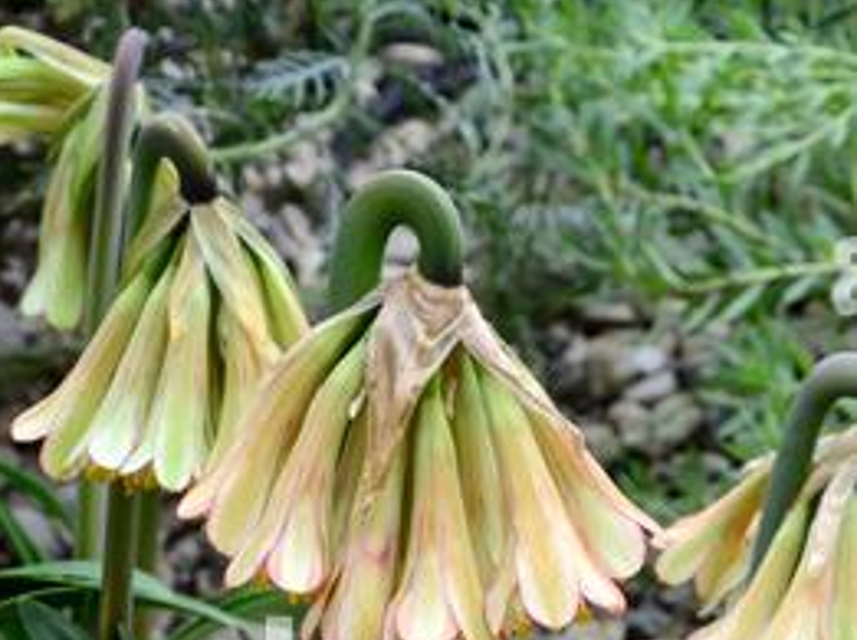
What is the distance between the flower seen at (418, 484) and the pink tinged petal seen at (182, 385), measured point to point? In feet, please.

It's about 0.6 feet.

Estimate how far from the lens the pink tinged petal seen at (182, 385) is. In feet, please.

4.9 feet from the camera.

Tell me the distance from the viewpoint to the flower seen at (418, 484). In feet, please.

Roughly 4.4 feet from the viewpoint.

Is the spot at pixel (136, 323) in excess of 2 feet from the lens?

Yes.

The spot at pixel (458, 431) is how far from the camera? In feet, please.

Depth: 4.4 feet.

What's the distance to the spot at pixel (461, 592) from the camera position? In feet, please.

Looks like 4.4 feet.

